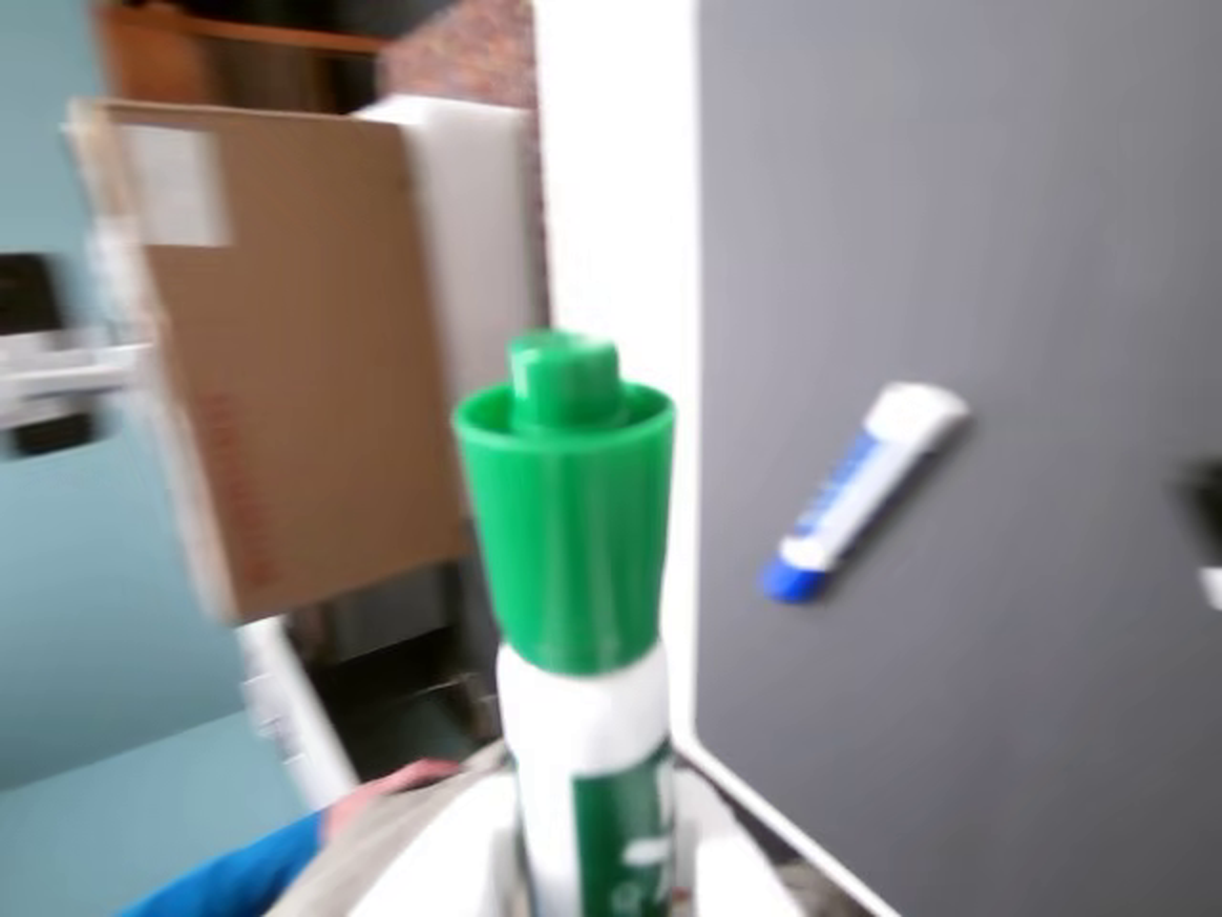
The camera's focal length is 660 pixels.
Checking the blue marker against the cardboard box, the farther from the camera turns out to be the cardboard box.
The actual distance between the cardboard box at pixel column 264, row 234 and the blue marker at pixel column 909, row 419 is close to 53 cm.
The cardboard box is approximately 23 cm in width.
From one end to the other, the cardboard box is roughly 42 cm.
